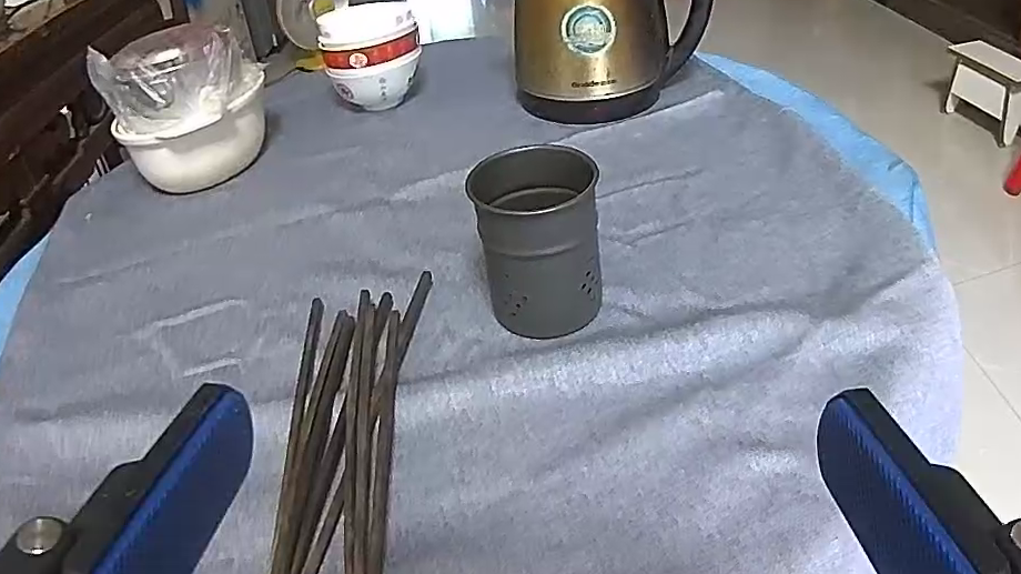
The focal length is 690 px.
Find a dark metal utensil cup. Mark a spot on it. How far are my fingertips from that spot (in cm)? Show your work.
Where the fingertips would meet: pixel (533, 378), depth ≈ 12.9 cm
Dark metal utensil cup: pixel (536, 242), depth ≈ 40.6 cm
Forward = object depth − fingertip depth = 40.6 − 12.9 = 27.7 cm
Right of the fingertips ≈ 0.4 cm
Down from the fingertips ≈ -0.5 cm
Straight-line distance = √(forward² + right² + down²) = √(27.7² + 0.4² + (-0.5)²) = 27.7 cm
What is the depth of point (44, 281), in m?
0.539
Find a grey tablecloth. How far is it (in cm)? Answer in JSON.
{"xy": [630, 462], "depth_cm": 34.3}
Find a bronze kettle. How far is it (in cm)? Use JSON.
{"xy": [608, 12], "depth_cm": 64.0}
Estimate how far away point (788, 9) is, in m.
2.867
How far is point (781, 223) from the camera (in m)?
0.508
